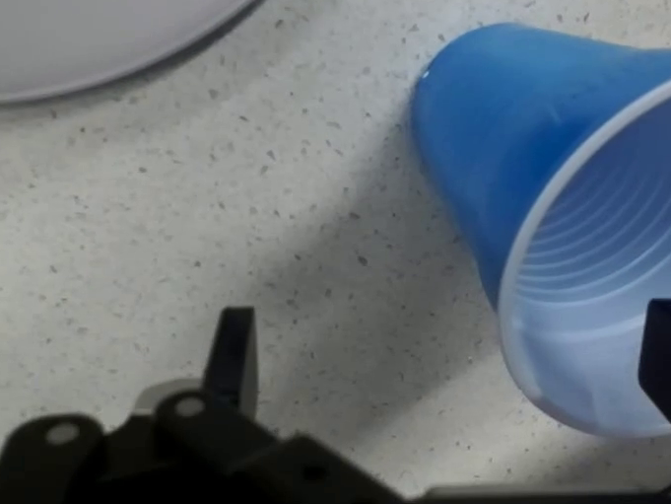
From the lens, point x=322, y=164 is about 25.2 cm away.
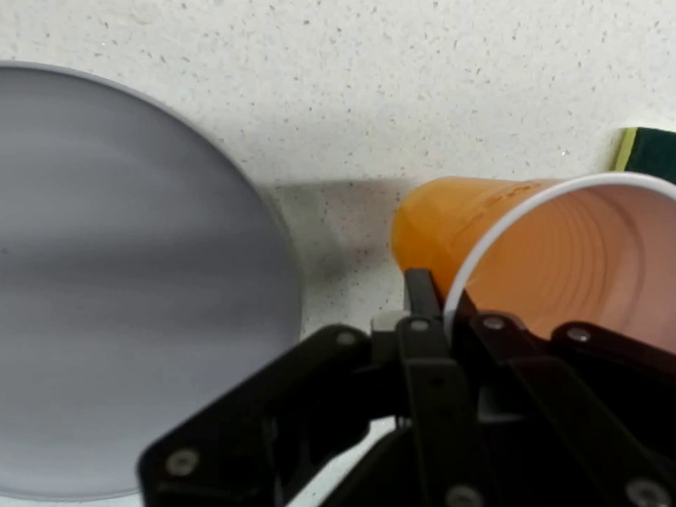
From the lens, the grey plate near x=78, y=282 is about 28.6 cm away.
